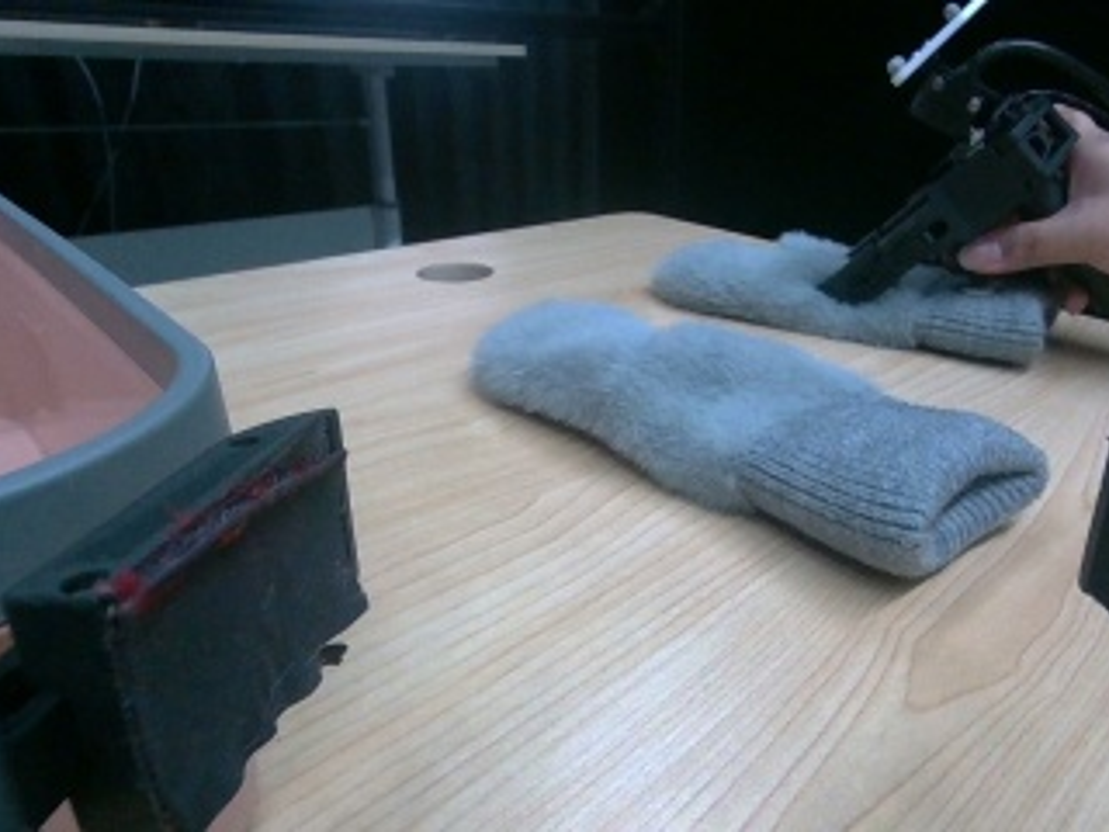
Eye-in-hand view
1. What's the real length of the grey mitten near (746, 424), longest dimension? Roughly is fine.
I make the grey mitten near (746, 424) about 8 inches.
